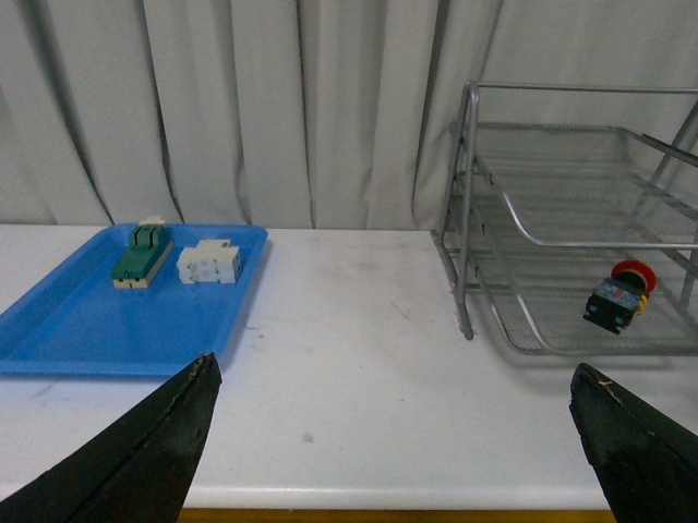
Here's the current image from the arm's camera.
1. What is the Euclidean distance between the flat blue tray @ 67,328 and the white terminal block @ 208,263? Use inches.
Roughly 7.2 in.
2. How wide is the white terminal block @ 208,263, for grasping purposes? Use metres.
Roughly 0.083 m.
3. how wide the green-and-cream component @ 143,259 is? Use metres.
Roughly 0.056 m.
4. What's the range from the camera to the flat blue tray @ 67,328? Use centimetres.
Roughly 51.5 cm.
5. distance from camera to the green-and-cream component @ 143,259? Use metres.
Roughly 0.603 m.
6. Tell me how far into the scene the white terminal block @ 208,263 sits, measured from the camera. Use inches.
Roughly 23.3 in.
